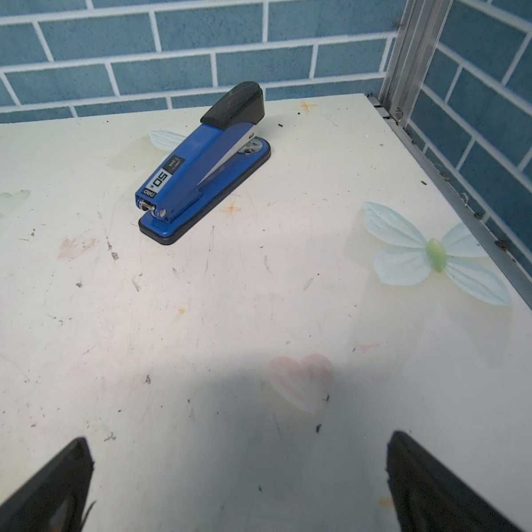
Is the target, the blue stapler near <202, 161>, left or right of where the fingers are?
=> Left
Could you estimate how far the blue stapler near <202, 161> is from the camera, in inches?
=> 9.4 in
For the blue stapler near <202, 161>, give the up-or-down offset from the gripper's boresight in the wrist image. (Unit: inches)
=> Up by 2.3 in
